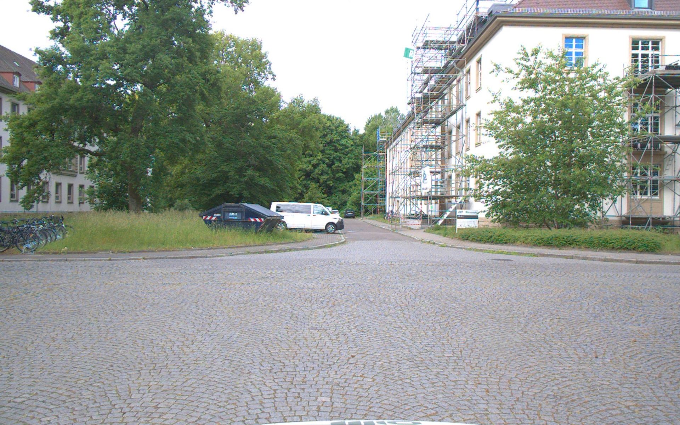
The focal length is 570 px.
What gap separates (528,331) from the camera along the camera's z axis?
24.2ft

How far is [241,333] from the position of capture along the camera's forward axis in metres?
7.06

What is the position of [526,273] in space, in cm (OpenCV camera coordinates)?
(437, 149, 1384)

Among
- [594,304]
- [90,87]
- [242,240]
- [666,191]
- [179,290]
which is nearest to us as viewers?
[594,304]

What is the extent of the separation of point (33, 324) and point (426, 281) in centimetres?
751

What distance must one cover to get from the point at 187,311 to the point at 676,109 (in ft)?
109

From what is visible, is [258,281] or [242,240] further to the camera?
[242,240]

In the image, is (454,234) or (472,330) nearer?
(472,330)

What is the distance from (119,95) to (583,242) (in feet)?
119

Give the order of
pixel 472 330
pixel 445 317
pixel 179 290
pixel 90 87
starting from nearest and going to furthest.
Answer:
pixel 472 330, pixel 445 317, pixel 179 290, pixel 90 87

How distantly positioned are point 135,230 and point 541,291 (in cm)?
1628

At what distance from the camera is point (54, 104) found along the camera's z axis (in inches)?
1465

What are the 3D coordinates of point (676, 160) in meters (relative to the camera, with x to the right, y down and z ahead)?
(19.14, -2.66, 33.12)

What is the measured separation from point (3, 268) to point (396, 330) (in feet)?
38.4

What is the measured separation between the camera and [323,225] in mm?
39052

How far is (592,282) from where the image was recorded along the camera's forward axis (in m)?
12.6

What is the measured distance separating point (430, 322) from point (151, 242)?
629 inches

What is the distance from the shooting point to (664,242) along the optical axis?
2173 centimetres

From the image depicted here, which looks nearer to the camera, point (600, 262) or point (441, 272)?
point (441, 272)

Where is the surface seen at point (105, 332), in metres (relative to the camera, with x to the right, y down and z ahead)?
(-2.99, 1.46, 7.11)

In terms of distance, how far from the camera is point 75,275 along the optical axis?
13.1 metres

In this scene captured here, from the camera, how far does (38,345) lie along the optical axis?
21.4 feet

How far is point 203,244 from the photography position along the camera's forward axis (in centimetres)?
2227
